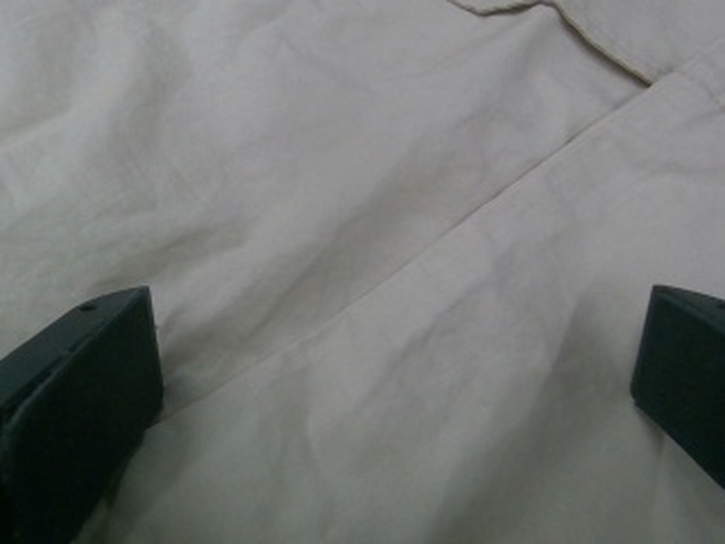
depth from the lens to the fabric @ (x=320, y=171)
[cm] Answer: The depth is 11.4cm.
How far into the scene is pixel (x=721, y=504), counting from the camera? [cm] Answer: Around 8.6cm.
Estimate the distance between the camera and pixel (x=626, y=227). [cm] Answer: Approximately 11.0cm.
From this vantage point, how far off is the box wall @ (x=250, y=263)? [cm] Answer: I don't see any box wall in this image.
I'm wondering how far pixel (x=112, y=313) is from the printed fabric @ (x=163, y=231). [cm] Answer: I can't tell, because I don't see any printed fabric.
